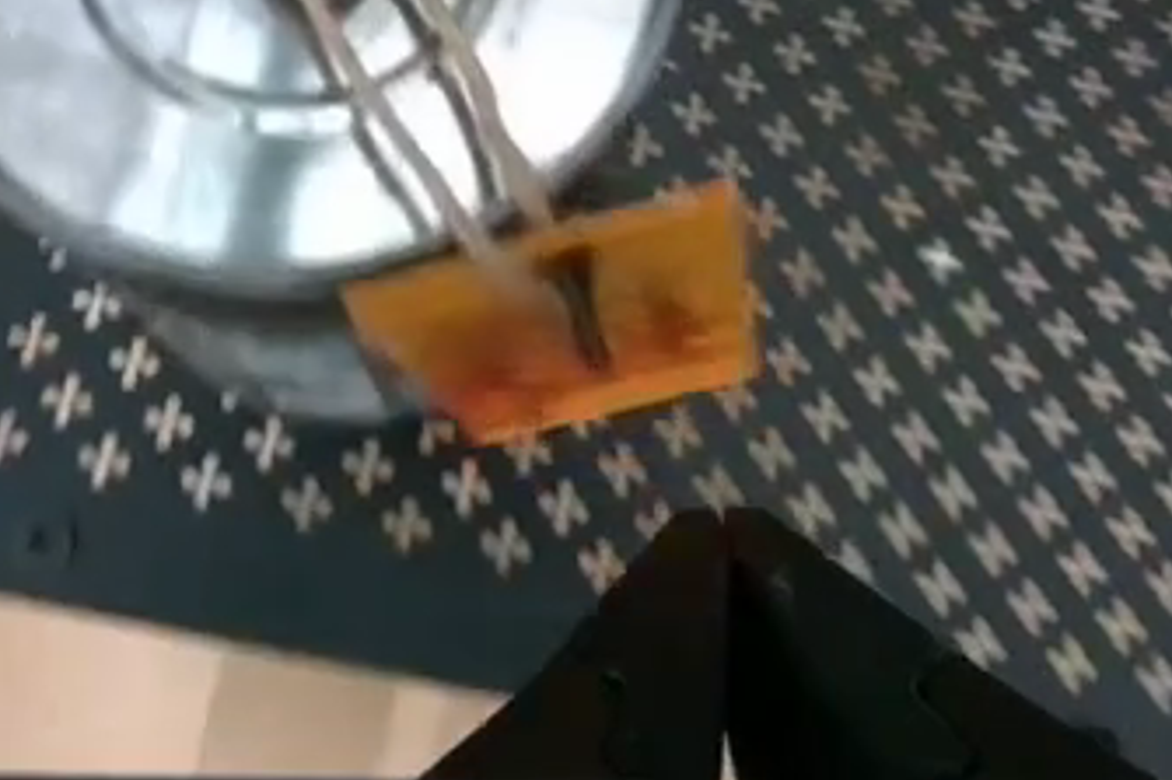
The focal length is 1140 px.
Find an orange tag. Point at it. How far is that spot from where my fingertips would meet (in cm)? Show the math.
Where the fingertips would meet: pixel (713, 560), depth ≈ 11.0 cm
Orange tag: pixel (523, 365), depth ≈ 11.1 cm
Forward = object depth - fingertip depth = 11.1 - 11.0 = 0.1 cm
Right of the fingertips ≈ -1.8 cm
Down from the fingertips ≈ -1.9 cm
Total distance = √(forward² + right² + down²) = √(0.1² + (-1.8)² + (-1.9)²) = 2.6 cm
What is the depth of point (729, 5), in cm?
20.5
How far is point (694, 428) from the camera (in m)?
0.188
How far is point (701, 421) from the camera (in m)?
0.189
